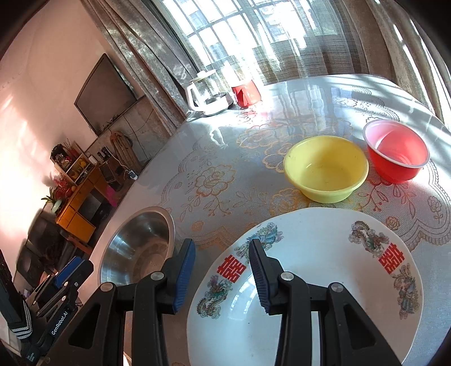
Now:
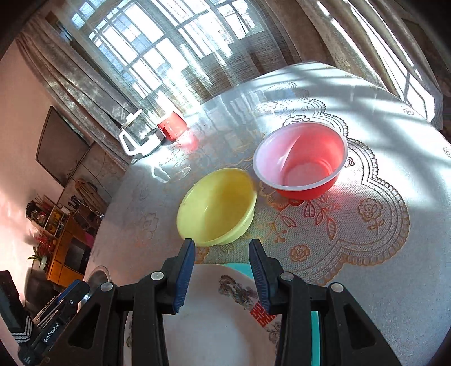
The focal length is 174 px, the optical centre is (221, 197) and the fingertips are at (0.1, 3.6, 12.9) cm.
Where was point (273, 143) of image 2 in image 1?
[375, 128]
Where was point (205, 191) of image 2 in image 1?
[308, 152]
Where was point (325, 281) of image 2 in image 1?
[410, 250]
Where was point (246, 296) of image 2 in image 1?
[377, 242]
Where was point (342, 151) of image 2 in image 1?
[425, 154]
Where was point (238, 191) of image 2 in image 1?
[337, 160]
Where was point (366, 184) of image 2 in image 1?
[431, 186]
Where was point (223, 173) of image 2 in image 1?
[329, 139]
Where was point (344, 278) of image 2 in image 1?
[420, 250]
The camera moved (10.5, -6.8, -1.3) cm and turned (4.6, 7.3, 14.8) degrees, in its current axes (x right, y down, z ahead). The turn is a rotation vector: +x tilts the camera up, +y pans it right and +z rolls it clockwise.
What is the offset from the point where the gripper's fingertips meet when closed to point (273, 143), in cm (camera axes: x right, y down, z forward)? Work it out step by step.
Same point in image 1: (375, 128)
Lens distortion: too large to triangulate
Estimated depth ≈ 21.8 cm
Right of the camera ≈ 6.9 cm
Down from the camera ≈ -7.2 cm
Offset = (right, down, depth) - fingertips = (6.9, -7.2, 21.8) - (0.1, 3.6, 12.9) = (6.8, -10.8, 8.9) cm
Would the fingertips close on that exact spot? no
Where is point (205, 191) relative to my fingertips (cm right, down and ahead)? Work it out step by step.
Same point in image 1: (308, 152)
Lens distortion: too large to triangulate
Estimated depth ≈ 26.1 cm
Right of the camera = (x - centre x) * depth / focal length = (205 - 221) * 26.1 / 174 = -2.4 cm
Down from the camera = (y - centre y) * depth / focal length = (191 - 197) * 26.1 / 174 = -0.9 cm
Offset = (right, down, depth) - fingertips = (-2.4, -0.9, 26.1) - (0.1, 3.6, 12.9) = (-2.5, -4.5, 13.2) cm
Would the fingertips close on that exact spot? no
